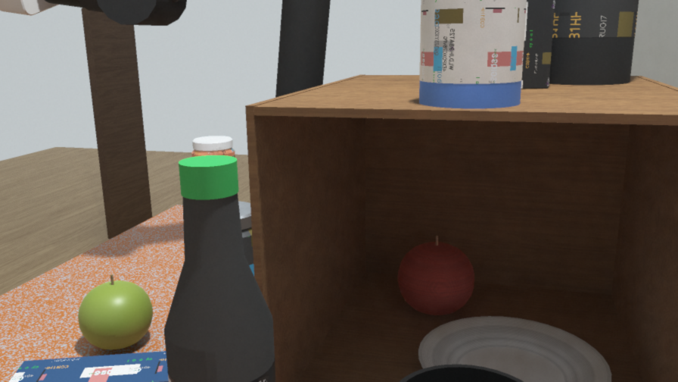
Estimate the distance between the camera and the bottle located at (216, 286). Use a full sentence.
The bottle located at (216, 286) appears at a camera distance of 31.0 centimeters.
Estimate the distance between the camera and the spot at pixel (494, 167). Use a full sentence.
The spot at pixel (494, 167) appears at a camera distance of 67.4 centimeters.
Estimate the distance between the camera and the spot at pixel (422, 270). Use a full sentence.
The spot at pixel (422, 270) appears at a camera distance of 60.0 centimeters.
